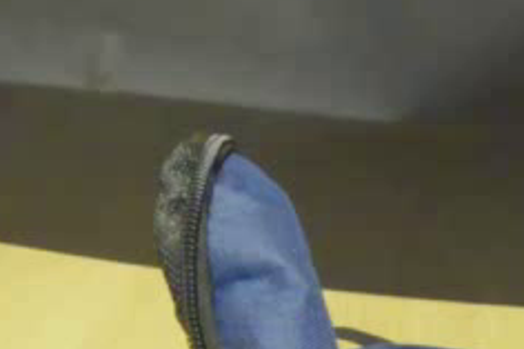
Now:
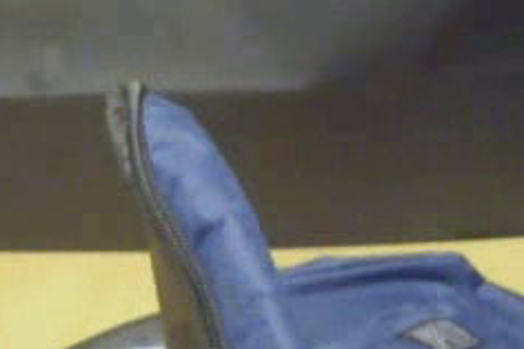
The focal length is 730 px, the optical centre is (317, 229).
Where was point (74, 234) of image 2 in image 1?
[117, 242]
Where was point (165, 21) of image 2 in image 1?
[244, 22]
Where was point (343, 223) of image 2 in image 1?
[416, 278]
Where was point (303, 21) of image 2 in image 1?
[401, 41]
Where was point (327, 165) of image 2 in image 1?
[406, 207]
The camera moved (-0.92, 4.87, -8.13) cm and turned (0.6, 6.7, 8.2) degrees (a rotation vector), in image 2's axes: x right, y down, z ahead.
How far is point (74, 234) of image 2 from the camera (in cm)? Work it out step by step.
In image 1: (117, 242)
Lens distortion: too large to triangulate
Depth ≈ 73.0 cm
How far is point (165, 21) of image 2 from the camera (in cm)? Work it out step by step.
In image 1: (244, 22)
Lens distortion: too large to triangulate
Depth ≈ 61.7 cm
